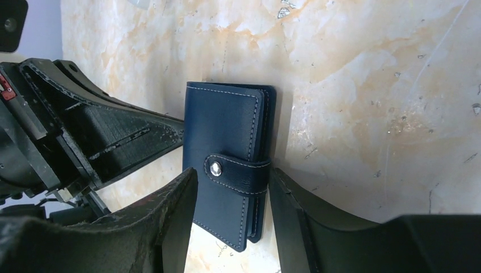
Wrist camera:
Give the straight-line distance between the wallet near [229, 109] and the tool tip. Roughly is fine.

0.04 meters from the fingertips.

